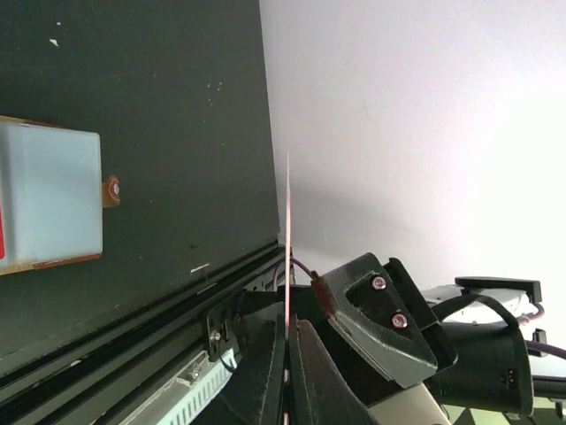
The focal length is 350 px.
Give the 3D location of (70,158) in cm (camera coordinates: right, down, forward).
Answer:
(-15.6, -4.1, 25.1)

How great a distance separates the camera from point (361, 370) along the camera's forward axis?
18.0cm

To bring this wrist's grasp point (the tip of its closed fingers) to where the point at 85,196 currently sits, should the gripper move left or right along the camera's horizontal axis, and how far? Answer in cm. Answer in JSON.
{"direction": "left", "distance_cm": 15.1}

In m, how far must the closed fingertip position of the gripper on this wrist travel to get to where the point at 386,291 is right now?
0.100

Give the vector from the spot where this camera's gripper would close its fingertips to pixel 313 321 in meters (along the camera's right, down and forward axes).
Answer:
(0.016, 0.027, 0.102)

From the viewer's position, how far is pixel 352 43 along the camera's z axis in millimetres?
735

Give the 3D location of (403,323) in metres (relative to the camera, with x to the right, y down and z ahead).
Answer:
(0.059, 0.053, 0.170)

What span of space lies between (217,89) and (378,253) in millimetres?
477

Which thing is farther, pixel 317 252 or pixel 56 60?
pixel 317 252

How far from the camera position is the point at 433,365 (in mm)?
158

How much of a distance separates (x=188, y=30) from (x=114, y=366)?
0.403m

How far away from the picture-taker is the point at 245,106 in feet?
2.012

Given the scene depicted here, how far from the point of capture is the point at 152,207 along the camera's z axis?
0.366 meters

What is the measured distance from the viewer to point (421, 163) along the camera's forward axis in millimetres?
716

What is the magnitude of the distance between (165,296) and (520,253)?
66.4 cm

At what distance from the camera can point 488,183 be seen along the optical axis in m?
0.681

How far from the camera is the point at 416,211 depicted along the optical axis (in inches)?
28.68

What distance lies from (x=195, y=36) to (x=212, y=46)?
4.7cm

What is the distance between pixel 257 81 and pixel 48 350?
571 millimetres

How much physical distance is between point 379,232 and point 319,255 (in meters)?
0.145

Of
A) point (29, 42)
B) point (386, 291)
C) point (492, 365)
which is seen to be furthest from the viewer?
point (29, 42)

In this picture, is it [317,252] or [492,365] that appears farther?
[317,252]

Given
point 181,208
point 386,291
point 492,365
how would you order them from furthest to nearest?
point 181,208, point 492,365, point 386,291

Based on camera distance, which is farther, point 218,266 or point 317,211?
point 317,211

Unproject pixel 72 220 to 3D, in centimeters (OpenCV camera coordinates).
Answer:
(-15.6, 0.3, 25.5)

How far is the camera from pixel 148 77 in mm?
369

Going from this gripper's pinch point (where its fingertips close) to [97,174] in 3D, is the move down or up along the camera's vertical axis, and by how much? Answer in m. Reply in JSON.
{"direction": "up", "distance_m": 0.065}
